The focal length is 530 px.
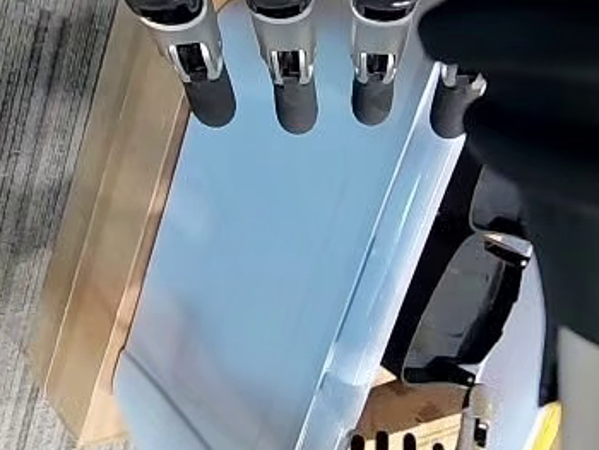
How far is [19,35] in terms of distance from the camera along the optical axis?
0.609 meters

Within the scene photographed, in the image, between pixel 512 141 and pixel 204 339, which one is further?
pixel 204 339

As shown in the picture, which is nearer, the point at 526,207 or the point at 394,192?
the point at 526,207

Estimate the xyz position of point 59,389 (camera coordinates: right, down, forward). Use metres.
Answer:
(-0.284, 0.196, 0.648)

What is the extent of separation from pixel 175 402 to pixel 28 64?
0.419 m

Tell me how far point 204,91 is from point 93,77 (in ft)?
1.913

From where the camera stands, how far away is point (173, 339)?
498 mm

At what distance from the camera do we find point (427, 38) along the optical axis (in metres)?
0.073

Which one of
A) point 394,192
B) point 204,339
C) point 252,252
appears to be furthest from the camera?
point 204,339

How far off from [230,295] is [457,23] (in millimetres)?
386

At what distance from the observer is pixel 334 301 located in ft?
1.069

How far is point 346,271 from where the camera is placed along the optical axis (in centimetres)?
32.1

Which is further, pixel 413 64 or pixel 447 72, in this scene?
pixel 413 64

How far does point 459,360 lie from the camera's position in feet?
1.911

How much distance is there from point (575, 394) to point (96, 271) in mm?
603

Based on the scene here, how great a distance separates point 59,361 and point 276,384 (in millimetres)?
407

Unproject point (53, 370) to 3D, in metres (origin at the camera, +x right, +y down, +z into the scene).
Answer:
(-0.297, 0.177, 0.663)

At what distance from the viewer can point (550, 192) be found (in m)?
0.061

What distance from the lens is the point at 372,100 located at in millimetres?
176

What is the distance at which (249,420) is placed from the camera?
0.381 m

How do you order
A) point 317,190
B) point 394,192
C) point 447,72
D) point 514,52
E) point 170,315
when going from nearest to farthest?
1. point 514,52
2. point 447,72
3. point 394,192
4. point 317,190
5. point 170,315

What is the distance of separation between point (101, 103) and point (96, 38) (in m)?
0.077

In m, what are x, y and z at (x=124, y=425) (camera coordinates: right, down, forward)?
(-0.200, 0.231, 0.622)
